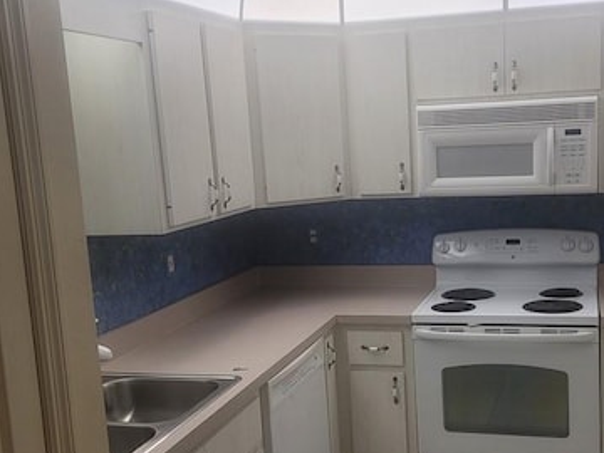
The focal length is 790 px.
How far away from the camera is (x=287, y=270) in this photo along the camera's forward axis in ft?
13.5

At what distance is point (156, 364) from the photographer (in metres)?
2.80

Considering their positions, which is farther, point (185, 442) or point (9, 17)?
point (185, 442)

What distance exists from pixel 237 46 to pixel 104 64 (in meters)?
0.79

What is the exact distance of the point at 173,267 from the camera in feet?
11.1

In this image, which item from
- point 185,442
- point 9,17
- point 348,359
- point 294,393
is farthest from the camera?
point 348,359

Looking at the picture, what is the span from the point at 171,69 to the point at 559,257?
197cm

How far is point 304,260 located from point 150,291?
1.11 m

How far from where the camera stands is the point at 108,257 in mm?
2897

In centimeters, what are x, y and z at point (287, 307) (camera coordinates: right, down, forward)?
(-6, 37, 360)

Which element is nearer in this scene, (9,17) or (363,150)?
(9,17)

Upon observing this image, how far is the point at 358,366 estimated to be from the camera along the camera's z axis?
3387 millimetres

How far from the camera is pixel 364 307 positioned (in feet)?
11.5

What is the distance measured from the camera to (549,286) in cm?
360

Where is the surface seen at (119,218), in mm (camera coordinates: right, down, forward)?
(-597, -23, 2669)

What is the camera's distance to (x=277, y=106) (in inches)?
135

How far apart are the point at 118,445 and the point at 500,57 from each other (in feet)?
7.16

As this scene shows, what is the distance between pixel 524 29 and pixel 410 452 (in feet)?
6.12

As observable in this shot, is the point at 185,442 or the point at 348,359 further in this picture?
the point at 348,359

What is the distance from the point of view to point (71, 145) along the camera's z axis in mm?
1465

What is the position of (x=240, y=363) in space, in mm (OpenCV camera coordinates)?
(-208, 469, 2711)

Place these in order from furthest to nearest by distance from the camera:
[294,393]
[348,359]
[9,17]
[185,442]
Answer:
[348,359] > [294,393] > [185,442] > [9,17]

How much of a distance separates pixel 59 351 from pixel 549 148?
94.3 inches
